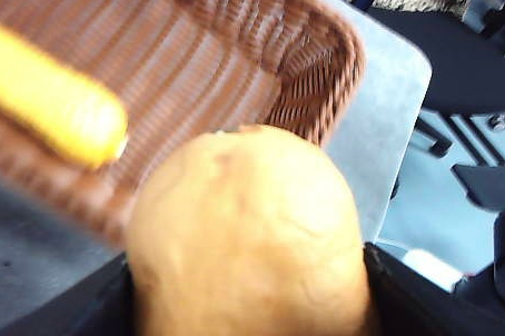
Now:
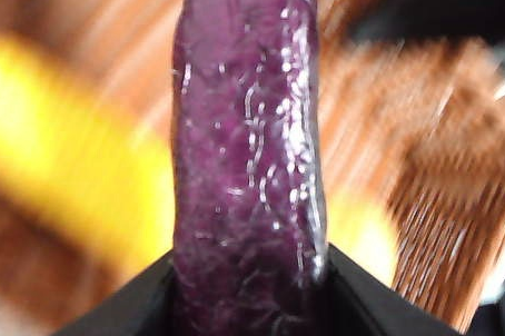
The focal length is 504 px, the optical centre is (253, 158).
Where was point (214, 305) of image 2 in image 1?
on the gripper
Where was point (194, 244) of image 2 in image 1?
moved
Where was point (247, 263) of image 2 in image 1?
moved
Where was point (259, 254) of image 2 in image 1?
moved
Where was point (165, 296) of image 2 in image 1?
on the gripper
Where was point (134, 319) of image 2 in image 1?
on the gripper
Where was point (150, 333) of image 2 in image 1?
on the gripper
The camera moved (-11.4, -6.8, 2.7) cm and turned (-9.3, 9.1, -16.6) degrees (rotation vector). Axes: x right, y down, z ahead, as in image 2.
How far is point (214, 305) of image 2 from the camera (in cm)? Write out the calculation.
In image 1: it moves with the camera, so can't triangulate
Depth by eye ≈ 9.4 cm
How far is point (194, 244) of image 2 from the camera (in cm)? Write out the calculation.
In image 1: it moved, so can't triangulate
Depth by eye ≈ 9.7 cm
